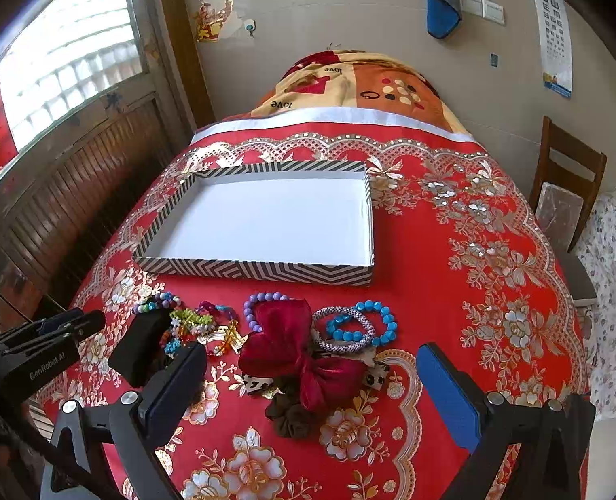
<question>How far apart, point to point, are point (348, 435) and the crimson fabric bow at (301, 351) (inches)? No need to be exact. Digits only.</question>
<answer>3</answer>
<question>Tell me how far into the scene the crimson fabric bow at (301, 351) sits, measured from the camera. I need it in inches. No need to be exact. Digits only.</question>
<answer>7</answer>
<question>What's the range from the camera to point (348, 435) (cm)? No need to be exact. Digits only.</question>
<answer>17</answer>
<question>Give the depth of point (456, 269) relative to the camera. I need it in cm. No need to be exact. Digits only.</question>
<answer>27</answer>
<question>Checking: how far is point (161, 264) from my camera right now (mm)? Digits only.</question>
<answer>295</answer>
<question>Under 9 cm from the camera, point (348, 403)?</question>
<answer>No.</answer>
